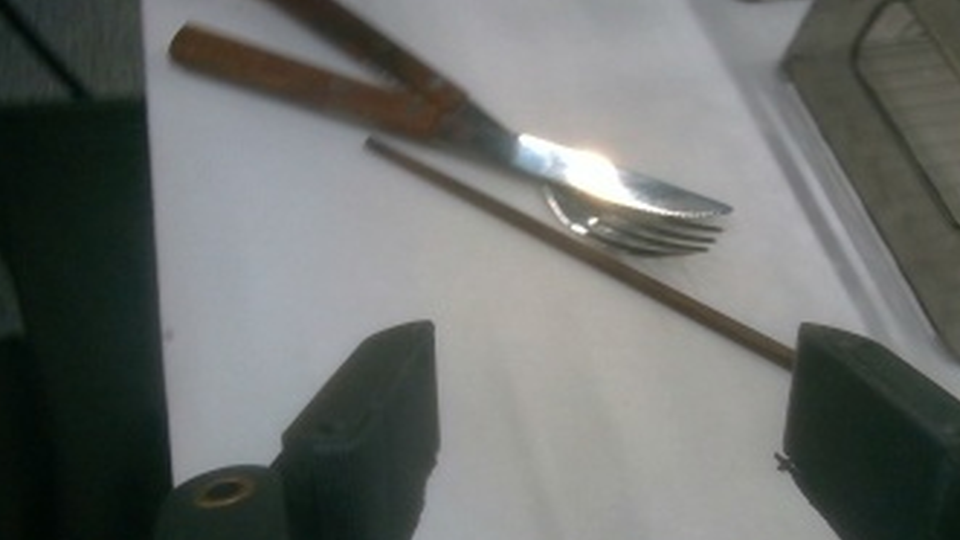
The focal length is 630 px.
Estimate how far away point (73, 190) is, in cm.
29.7
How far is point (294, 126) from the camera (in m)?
0.22
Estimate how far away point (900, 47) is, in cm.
28.6
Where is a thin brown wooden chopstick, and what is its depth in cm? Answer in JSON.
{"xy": [775, 352], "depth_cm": 20.9}
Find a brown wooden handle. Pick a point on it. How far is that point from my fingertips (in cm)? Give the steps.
Where the fingertips would meet: at (605, 359), depth ≈ 11.2 cm
Brown wooden handle: at (210, 53), depth ≈ 22.2 cm
Ahead = object depth - fingertip depth = 22.2 - 11.2 = 11.0 cm
Right of the fingertips ≈ -13.1 cm
Down from the fingertips ≈ -10.2 cm
Total distance = √(ahead² + right² + down²) = √(11.0² + (-13.1)² + (-10.2)²) = 19.9 cm
